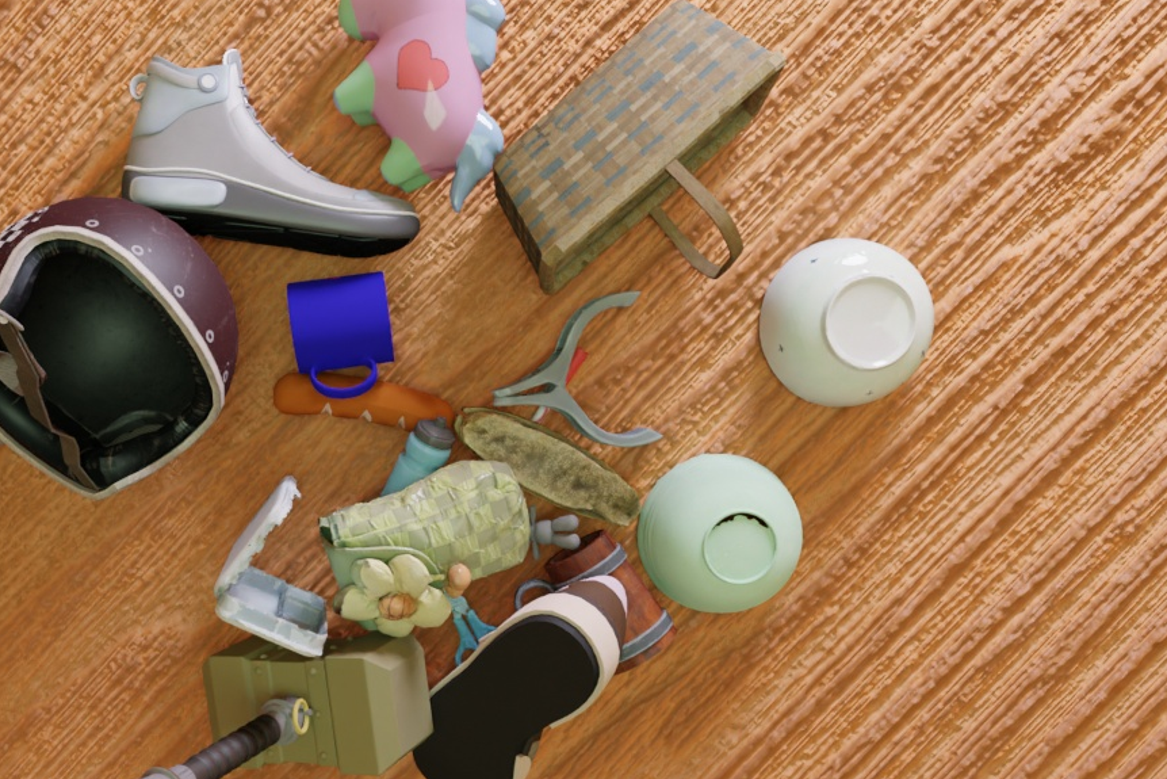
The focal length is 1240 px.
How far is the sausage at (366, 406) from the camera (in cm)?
111.1
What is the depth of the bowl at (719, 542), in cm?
111.7
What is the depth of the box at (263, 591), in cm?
104.1
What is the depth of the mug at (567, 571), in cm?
112.0
